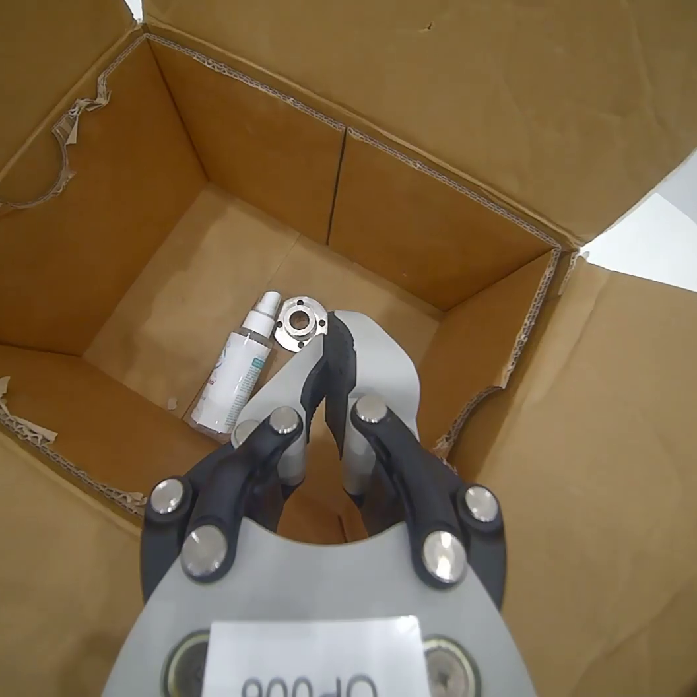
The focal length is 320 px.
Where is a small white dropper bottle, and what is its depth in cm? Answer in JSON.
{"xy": [233, 378], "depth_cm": 26.9}
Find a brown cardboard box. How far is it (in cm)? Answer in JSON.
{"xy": [414, 165], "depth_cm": 17.9}
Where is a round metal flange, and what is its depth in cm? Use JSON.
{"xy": [303, 318], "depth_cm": 30.6}
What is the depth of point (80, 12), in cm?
15.5
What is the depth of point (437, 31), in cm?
13.1
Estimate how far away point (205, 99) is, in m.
0.215
